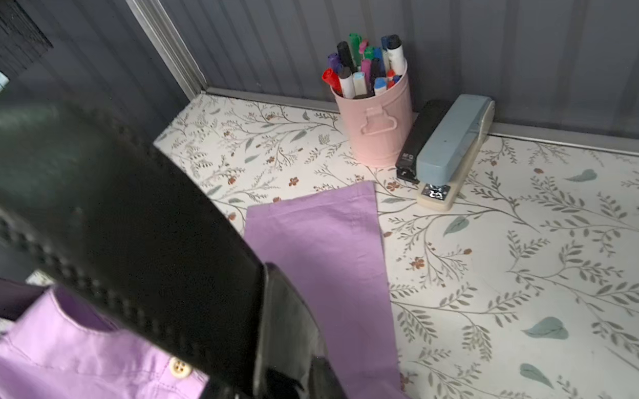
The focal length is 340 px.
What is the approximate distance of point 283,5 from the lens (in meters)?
0.524

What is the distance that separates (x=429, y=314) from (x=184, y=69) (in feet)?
2.342

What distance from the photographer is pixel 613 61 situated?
1.246 ft

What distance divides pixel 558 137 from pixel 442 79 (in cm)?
14.9

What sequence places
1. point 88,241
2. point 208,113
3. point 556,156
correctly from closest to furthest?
point 88,241, point 556,156, point 208,113

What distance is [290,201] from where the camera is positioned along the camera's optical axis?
49.9 centimetres

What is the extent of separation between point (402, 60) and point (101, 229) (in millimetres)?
398

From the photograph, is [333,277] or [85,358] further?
[333,277]

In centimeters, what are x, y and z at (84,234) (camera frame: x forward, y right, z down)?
(6.3, -4.6, 0.6)

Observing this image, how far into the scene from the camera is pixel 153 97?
75.1 cm

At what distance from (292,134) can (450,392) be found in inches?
15.94

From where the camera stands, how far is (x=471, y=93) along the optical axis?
0.484 meters

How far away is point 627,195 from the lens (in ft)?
1.238

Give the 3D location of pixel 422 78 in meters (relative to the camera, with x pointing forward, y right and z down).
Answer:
(0.504, 0.143, -0.162)

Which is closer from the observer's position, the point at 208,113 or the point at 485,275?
the point at 485,275

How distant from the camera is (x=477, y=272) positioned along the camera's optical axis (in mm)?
374

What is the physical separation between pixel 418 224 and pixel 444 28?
22.5 centimetres

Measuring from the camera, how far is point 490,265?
0.375m

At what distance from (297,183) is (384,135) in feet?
0.486

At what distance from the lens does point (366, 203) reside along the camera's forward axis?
1.497ft

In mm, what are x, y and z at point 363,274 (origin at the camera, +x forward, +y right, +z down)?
(403, 46, 79)

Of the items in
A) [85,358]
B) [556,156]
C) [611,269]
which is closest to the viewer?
[85,358]

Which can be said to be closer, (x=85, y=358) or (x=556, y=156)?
(x=85, y=358)
